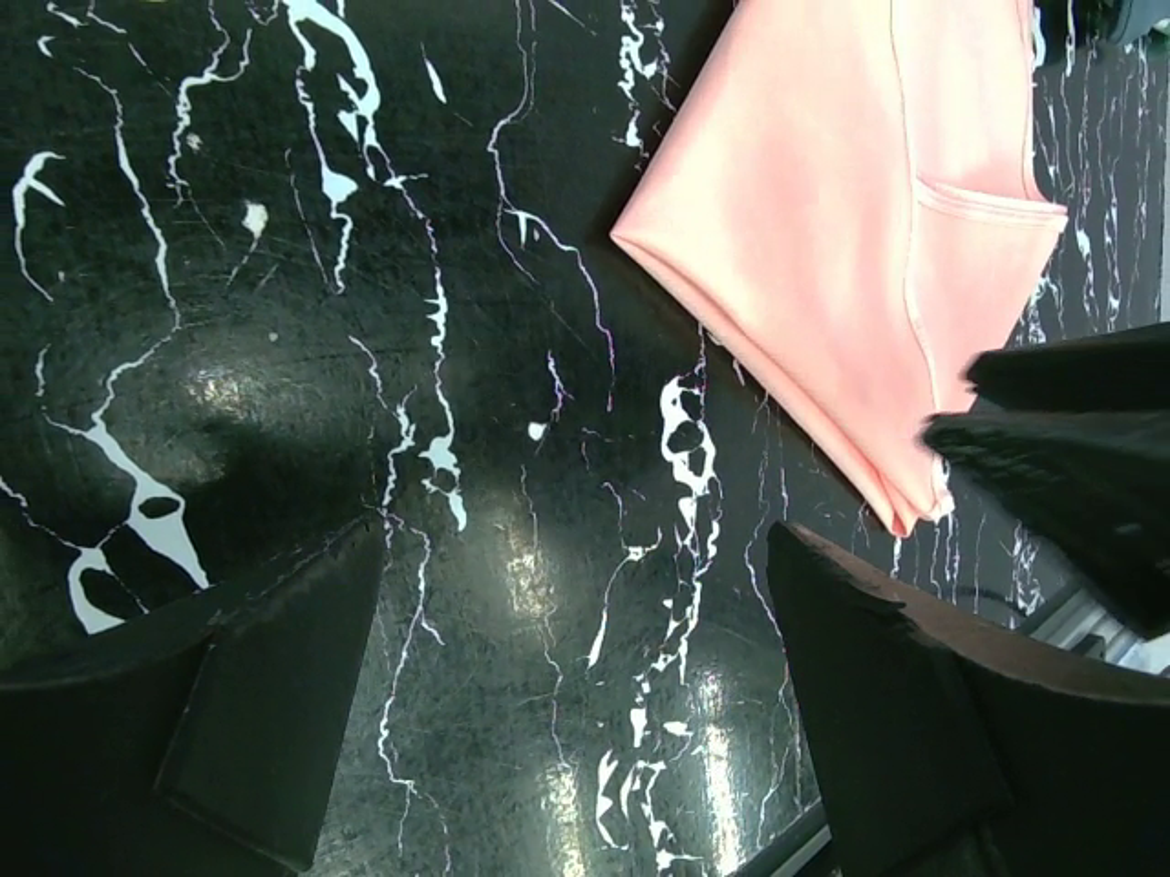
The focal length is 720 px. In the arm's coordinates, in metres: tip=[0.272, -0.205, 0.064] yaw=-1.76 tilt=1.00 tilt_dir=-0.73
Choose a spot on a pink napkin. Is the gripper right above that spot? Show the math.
Pink napkin: at (838, 205)
Spot straight below the gripper: (449, 506)
Gap right in the image ~ 0.151 m
Gap up in the image ~ 0.104 m
Image right, in the arm's axes = (cos(yaw), sin(yaw)) = (cos(-1.76), sin(-1.76)) = (-0.188, -0.982)
Image up, in the arm's axes = (-sin(yaw), cos(yaw)) = (0.982, -0.188)
Move = gap right * image right + gap up * image up = 0.151 * (-0.188, -0.982) + 0.104 * (0.982, -0.188) = (0.074, -0.168) m
Target = tip + move = (0.272, -0.205) + (0.074, -0.168) = (0.346, -0.373) m
Distance to move = sqrt(0.074**2 + (-0.168)**2) = 0.184 m
Lined up (within 0.02 m)? 0.184 >= 0.02, so no
